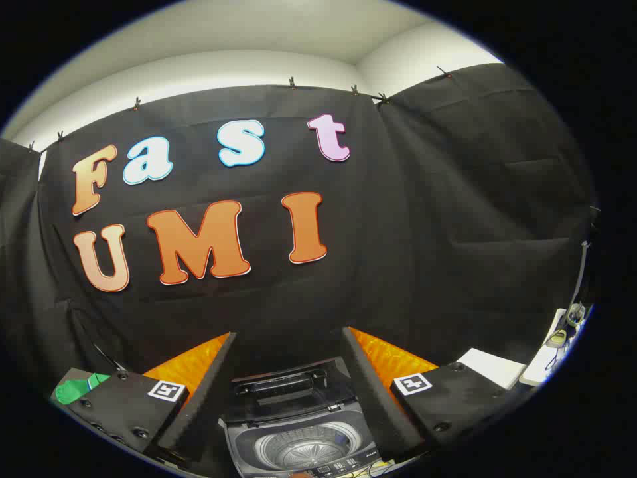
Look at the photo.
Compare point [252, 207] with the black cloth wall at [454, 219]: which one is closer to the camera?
point [252, 207]
